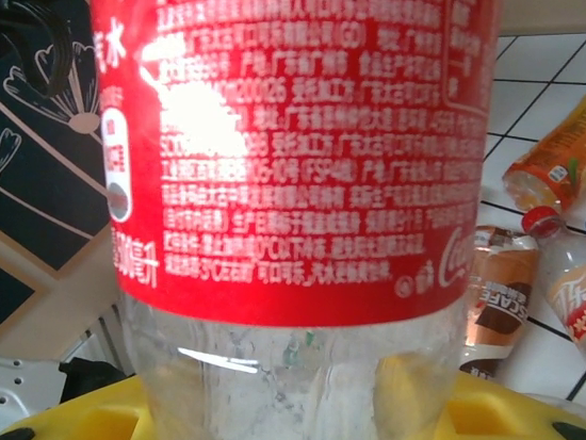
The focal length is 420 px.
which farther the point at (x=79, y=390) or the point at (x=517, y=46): The point at (x=517, y=46).
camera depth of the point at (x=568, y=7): 0.603 m.
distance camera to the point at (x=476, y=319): 0.331 m.
